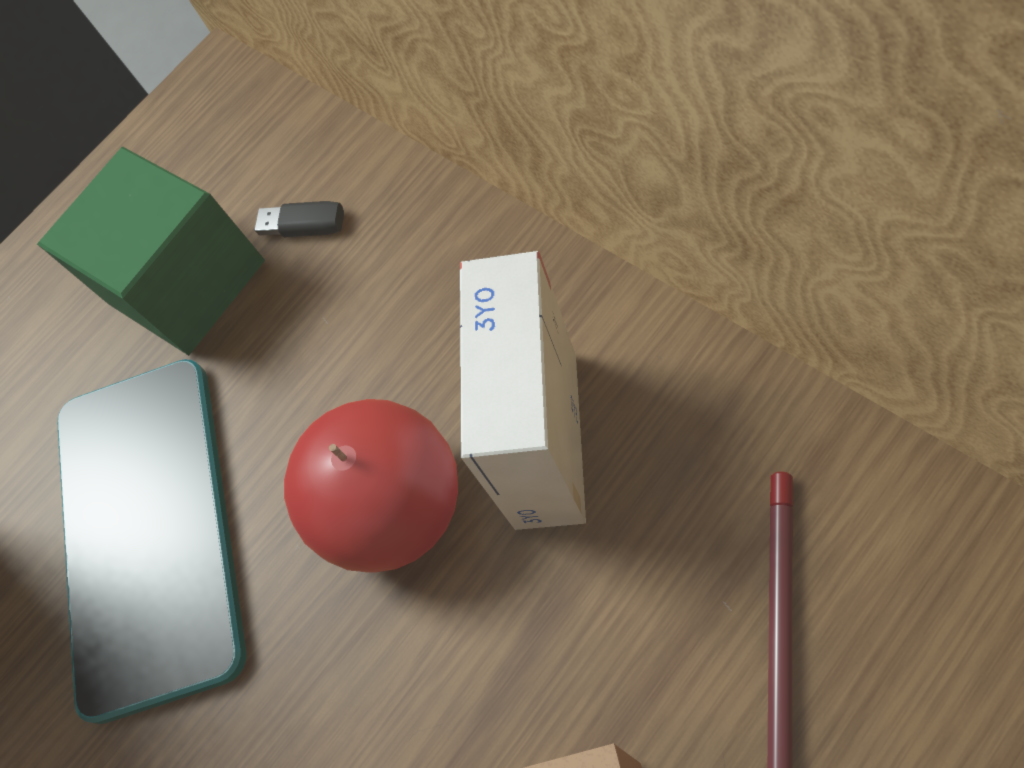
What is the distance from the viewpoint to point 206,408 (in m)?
0.420

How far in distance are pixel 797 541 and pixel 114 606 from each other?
0.260 m

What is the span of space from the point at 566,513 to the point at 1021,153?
0.194m

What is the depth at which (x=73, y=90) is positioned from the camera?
2.680 feet

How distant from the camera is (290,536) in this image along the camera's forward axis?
39.5 cm

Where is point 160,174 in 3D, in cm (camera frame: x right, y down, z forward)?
(-14.6, -8.7, 41.4)

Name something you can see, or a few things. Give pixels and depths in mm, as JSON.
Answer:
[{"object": "USB stick", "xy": [301, 219], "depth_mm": 447}, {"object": "phone", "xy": [147, 545], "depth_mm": 397}]

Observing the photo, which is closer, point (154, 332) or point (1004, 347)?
point (1004, 347)

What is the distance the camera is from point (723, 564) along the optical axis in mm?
355

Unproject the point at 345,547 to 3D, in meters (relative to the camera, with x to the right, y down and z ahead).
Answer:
(-0.057, 0.056, 0.340)

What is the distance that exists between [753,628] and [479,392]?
0.128 meters

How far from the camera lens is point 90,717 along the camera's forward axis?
0.373m

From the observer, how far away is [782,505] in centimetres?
35.1

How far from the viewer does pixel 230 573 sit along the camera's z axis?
0.387 metres

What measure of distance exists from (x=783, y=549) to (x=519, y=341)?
119 mm

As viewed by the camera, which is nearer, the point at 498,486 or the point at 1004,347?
the point at 1004,347

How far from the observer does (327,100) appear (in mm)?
486

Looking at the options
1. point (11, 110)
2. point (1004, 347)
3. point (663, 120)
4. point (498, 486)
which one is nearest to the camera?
point (1004, 347)
